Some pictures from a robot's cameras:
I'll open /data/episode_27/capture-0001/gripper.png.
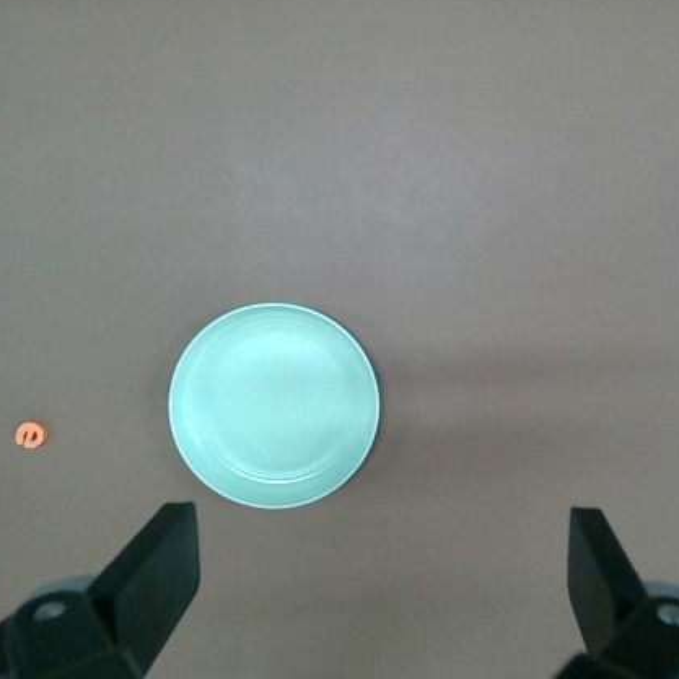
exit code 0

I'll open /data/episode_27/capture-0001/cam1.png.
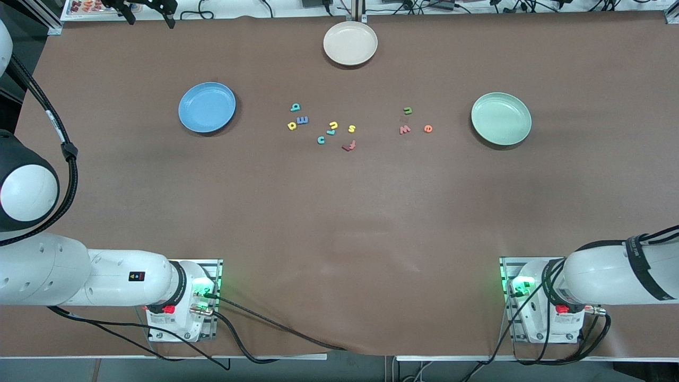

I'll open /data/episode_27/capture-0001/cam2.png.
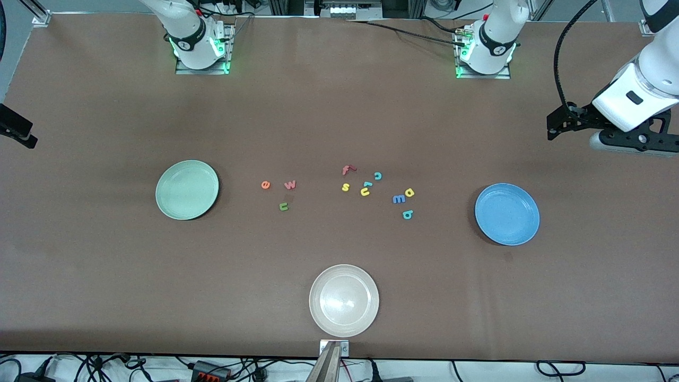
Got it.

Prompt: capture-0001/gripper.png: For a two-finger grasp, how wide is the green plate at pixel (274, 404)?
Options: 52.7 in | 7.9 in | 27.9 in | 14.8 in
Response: 7.9 in

